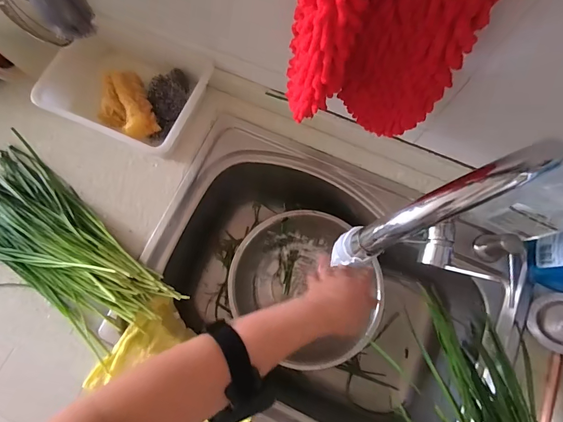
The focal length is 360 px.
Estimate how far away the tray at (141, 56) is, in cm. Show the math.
Opposite edges: (57, 52), (195, 111)
Physical size: about 26.1 cm
Size in pixels = sqrt((195 - 57)^2 + (111 - 52)^2) = 150 px
Depth = focal length * physical size / size in pixels = 360 * 26.1 / 150 = 62.6 cm
